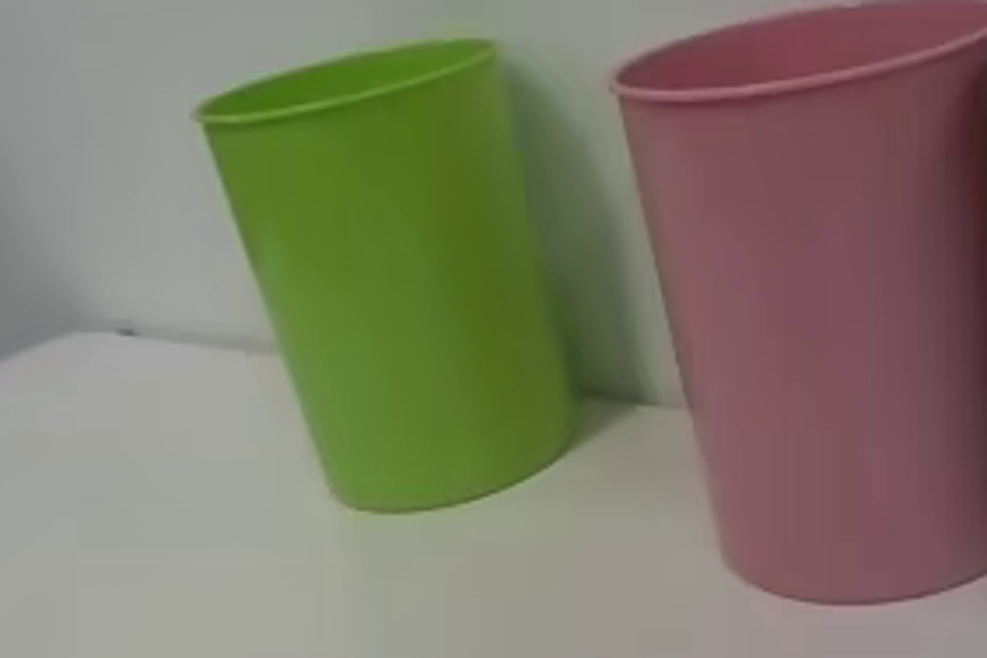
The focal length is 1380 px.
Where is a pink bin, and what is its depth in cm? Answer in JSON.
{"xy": [834, 246], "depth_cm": 51.1}
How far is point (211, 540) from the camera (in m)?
0.75
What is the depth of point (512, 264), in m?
0.73
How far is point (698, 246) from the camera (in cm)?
53.6
